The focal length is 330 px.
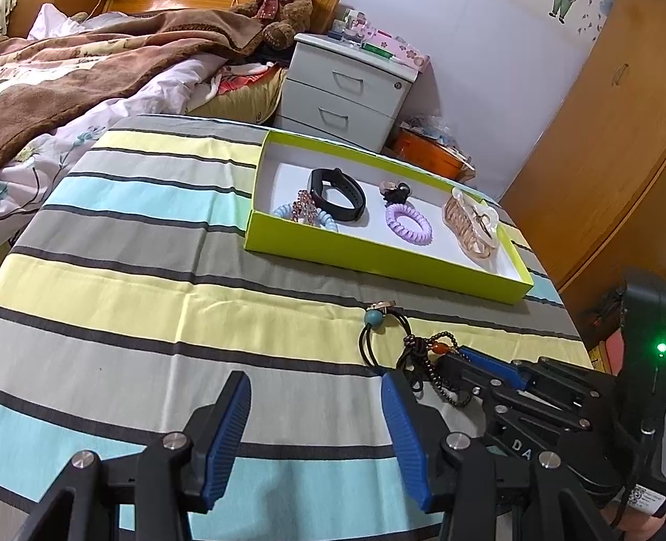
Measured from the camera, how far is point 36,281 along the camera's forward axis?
14.6cm

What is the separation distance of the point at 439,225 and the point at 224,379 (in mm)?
287

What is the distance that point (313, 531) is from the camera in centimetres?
11.8

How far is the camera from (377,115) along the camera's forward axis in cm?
96.6

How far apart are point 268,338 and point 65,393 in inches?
4.88

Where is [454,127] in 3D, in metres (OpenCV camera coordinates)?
(0.559, -0.661, 1.320)

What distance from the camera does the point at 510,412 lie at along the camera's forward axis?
0.143 meters

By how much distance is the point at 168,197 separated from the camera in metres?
0.239

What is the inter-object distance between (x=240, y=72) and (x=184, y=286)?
0.945 meters

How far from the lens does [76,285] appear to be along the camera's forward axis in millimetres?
158

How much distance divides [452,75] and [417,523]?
152.6cm

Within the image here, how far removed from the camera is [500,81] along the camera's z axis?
1.124 meters

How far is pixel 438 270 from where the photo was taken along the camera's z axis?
0.840ft

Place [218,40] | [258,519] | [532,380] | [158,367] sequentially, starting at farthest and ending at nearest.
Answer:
[218,40] → [532,380] → [158,367] → [258,519]

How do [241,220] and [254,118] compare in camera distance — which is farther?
[254,118]

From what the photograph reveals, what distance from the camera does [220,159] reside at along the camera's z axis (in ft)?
0.992

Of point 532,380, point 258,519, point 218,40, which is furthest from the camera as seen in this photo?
point 218,40

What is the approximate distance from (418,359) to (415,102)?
140.2cm

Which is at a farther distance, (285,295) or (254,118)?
(254,118)

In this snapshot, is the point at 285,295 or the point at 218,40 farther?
the point at 218,40

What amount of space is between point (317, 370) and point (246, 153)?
0.245 meters

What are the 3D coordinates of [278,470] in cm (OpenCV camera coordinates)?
(-2.6, 9.8, 13.6)

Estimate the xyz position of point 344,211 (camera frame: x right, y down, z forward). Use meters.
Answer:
(0.010, -0.051, 0.278)
